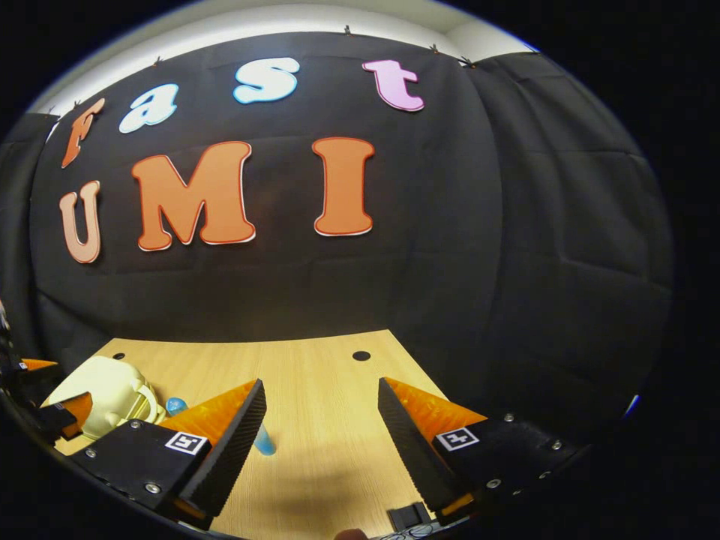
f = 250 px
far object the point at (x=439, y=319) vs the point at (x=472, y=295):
the point at (x=439, y=319)
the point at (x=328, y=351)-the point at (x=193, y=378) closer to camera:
the point at (x=193, y=378)
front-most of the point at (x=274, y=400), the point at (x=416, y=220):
the point at (x=274, y=400)
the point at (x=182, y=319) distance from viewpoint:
589 mm
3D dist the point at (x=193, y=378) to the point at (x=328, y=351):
395 mm
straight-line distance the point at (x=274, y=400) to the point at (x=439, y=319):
623 mm
